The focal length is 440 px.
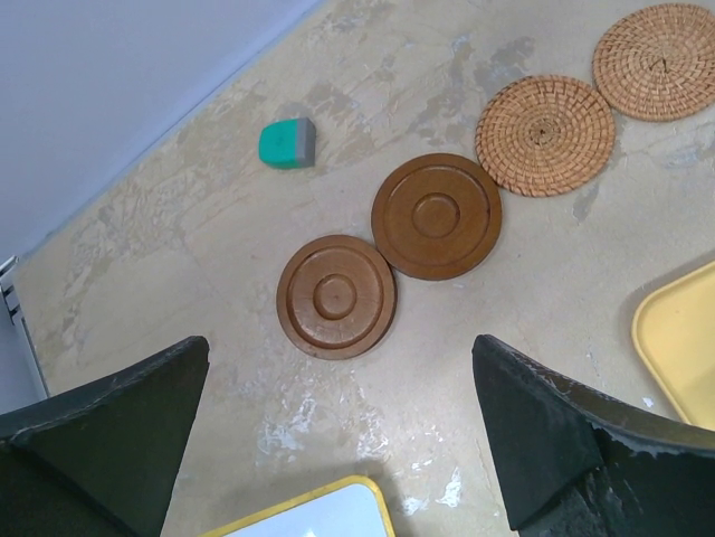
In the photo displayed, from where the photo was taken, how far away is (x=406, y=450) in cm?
34.8

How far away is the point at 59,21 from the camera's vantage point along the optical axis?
364 mm

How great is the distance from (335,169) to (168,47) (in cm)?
21.2

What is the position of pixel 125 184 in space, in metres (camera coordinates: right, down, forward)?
(-0.271, -0.100, 0.492)

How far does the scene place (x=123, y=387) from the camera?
3.78 inches

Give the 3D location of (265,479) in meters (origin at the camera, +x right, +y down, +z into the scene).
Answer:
(-0.086, 0.181, 0.379)

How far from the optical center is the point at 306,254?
394 millimetres

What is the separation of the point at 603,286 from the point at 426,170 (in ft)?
0.553

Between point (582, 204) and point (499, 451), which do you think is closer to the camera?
point (499, 451)

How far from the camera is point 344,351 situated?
36.8cm

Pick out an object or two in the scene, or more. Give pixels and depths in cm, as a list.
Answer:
- small teal block (287, 144): 40.8 cm

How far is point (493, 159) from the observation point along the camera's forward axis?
0.363 meters

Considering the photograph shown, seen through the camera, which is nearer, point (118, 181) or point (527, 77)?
point (527, 77)

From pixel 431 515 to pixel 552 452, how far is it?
287 mm

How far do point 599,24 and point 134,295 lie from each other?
51.0 cm

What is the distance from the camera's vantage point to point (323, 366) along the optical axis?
15.01 inches

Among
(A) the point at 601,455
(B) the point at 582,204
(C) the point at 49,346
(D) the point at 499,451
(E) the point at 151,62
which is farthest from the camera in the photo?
(C) the point at 49,346

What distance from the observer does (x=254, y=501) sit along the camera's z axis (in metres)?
0.378
